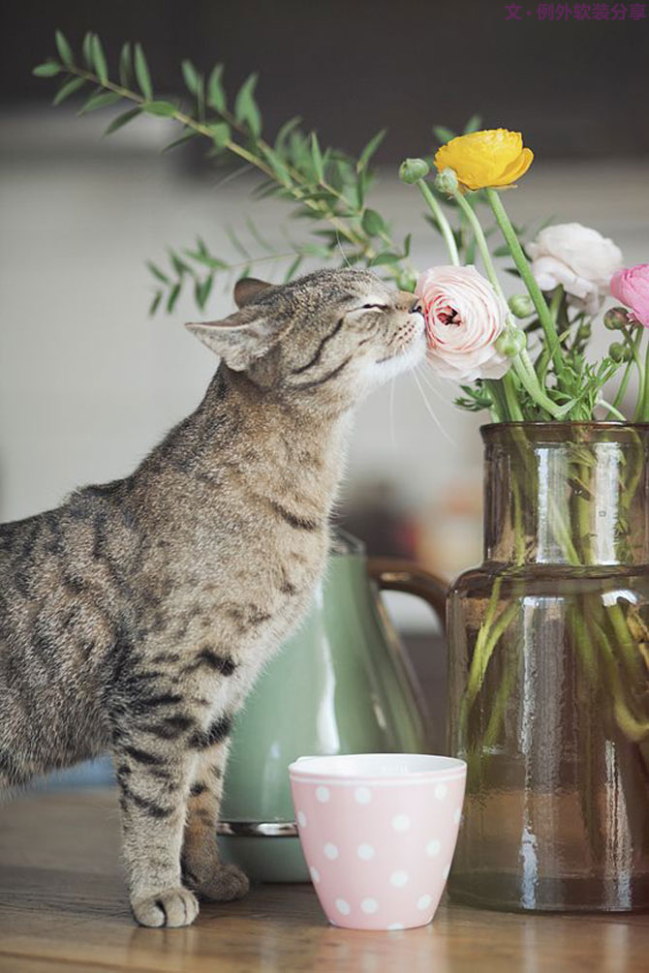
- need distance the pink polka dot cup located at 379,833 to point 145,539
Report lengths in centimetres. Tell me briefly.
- 23.1 cm
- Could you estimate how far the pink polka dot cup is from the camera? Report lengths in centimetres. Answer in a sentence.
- Its depth is about 96.3 cm.
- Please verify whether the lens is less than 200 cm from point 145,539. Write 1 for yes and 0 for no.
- 1
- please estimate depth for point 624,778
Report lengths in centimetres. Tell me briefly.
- 102.3 cm.
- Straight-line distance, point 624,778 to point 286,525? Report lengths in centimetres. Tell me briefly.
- About 24.0 cm, straight-line.
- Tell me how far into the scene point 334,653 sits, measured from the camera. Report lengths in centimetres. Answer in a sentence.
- That's 114.9 cm.
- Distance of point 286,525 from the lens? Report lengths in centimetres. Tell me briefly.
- Looks like 111.7 cm.
